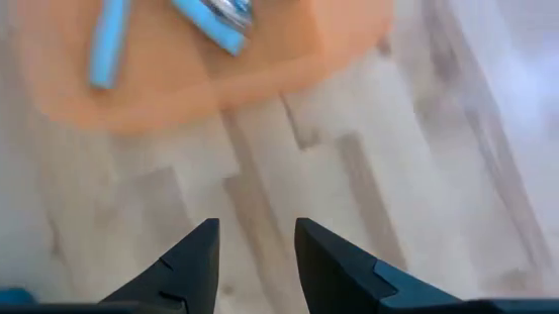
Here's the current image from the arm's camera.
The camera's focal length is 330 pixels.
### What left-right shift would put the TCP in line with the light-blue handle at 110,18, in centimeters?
left: 9.4 cm

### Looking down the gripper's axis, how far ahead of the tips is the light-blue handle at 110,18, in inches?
approximately 5.9 in

